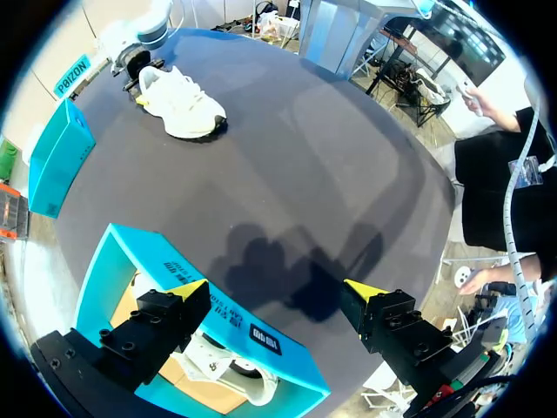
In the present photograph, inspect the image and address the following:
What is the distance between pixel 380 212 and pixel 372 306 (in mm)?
345

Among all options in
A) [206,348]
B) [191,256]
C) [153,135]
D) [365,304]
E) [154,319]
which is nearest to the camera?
[154,319]

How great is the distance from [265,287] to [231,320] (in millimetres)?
101

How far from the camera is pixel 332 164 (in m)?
0.367

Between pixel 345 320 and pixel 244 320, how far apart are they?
20.2 cm

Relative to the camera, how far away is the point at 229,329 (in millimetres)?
188

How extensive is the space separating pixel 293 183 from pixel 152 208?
28.9cm

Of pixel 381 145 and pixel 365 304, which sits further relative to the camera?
pixel 381 145

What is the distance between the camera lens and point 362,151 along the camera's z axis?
15.10 inches

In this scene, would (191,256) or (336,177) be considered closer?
(191,256)

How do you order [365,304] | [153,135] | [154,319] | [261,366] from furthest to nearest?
1. [153,135]
2. [261,366]
3. [365,304]
4. [154,319]

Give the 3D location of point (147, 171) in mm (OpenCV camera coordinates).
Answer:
(-284, -92, 323)

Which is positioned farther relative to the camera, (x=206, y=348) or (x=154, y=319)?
(x=206, y=348)

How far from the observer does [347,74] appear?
2.425 feet

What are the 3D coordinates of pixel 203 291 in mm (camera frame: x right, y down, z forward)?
(-45, 47, 98)

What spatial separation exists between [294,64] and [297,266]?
56.1cm

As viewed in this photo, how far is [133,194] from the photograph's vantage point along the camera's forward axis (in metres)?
0.311

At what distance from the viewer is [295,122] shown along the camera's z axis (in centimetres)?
37.9

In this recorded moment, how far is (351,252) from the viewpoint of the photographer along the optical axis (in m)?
0.335

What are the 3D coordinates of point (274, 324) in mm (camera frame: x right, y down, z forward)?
(-4, 204, 294)

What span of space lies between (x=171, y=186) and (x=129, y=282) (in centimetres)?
22.3

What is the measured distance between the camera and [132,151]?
328 mm

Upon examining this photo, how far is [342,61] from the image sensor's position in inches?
24.60
